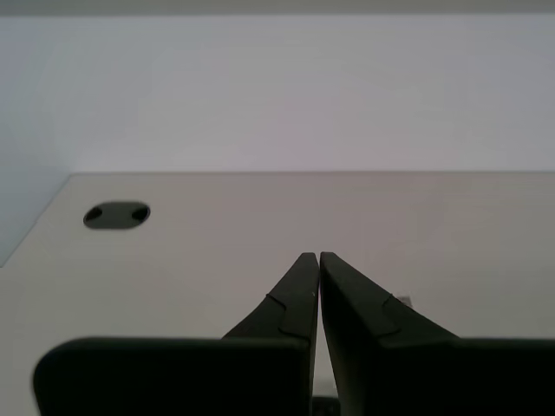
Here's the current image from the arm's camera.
Q: Depth to point [364, 33], please. (Unit: centimeters)
A: 43.1 cm.
Q: Let me know the depth of point [73, 117]. (Unit: centimeters)
A: 50.5 cm.
Q: Along the viewing direction, how far away is point [205, 157], in centimeters?
A: 55.6 cm.
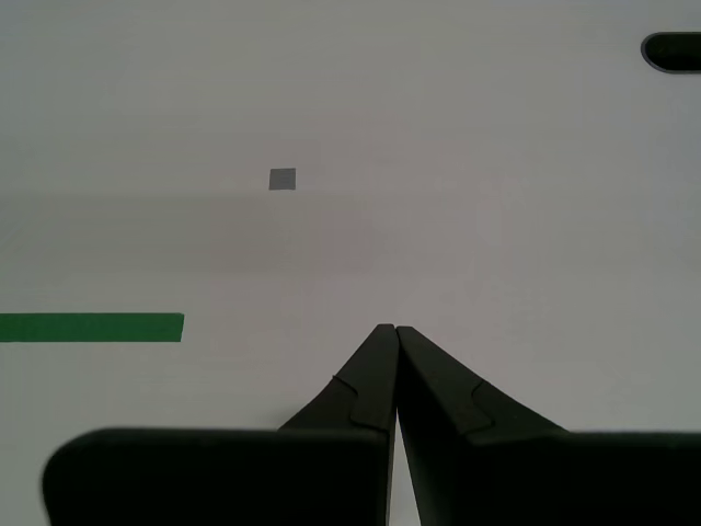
Q: Depth to point [199, 297], please. (Unit: centimeters)
A: 36.3 cm.
Q: Let me know the depth of point [366, 89]. (Unit: centimeters)
A: 44.0 cm.
Q: Along the viewing direction, how far away is point [308, 361], in centimeters?
A: 34.4 cm.
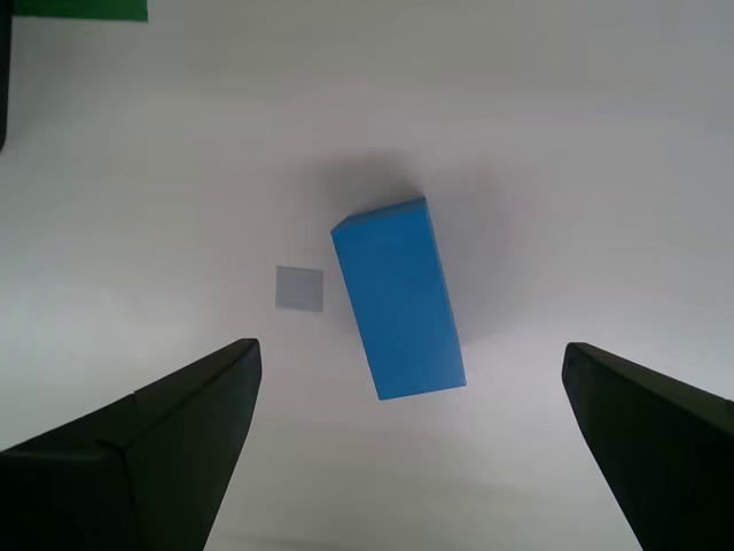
Q: Depth to point [432, 370], please. (Unit: centimeters)
A: 18.6 cm.
Q: Let me know the depth of point [568, 209]. (Unit: centimeters)
A: 20.1 cm.
Q: Along the viewing direction, how far away is point [541, 249], in centimeters?
A: 20.8 cm.
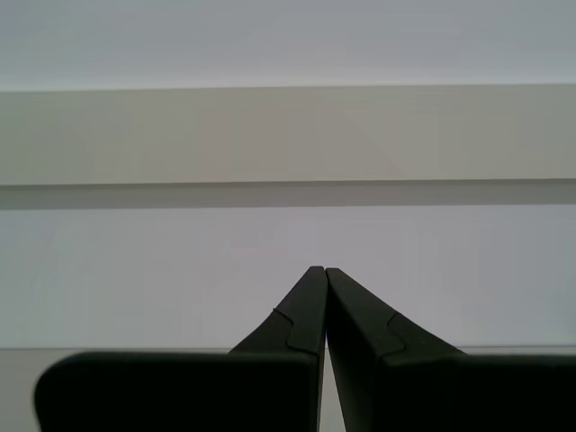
Q: Depth to point [358, 274], please. (Unit: centimeters)
A: 53.0 cm.
Q: Let me know the depth of point [371, 320]. (Unit: centimeters)
A: 6.9 cm.
Q: Along the viewing direction, how far away is point [297, 164], in centimeters?
A: 44.7 cm.
